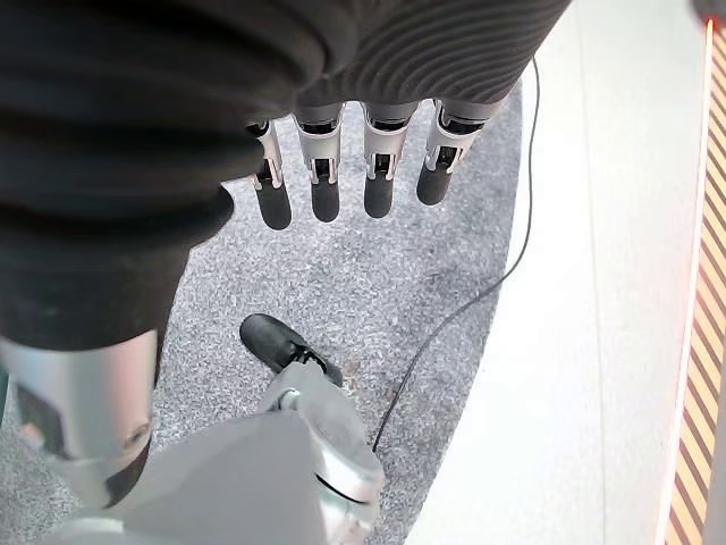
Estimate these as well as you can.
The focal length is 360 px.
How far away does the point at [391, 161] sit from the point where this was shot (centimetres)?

Its depth is about 16.2 centimetres.

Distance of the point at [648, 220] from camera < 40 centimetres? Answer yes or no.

no

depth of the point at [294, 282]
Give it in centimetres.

That's 63.0 centimetres.

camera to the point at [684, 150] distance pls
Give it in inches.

Depth: 32.9 inches.

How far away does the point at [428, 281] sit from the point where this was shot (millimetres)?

It's about 664 millimetres away.

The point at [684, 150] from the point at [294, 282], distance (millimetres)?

That's roughly 967 millimetres.

